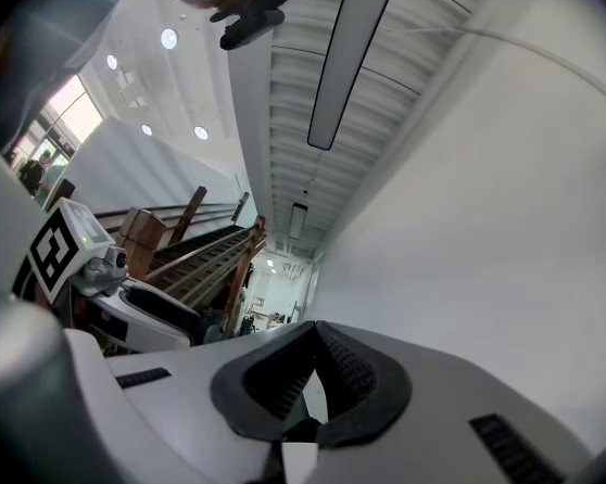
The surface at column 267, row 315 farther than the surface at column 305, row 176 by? 1.86 meters.
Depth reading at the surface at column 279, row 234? 4.06 meters.
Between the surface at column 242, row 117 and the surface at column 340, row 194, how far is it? 1.50 meters.
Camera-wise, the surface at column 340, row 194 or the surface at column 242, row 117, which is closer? The surface at column 242, row 117.
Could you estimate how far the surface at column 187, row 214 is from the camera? 2.87 meters.
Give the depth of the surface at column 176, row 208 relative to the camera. 2.58 meters.
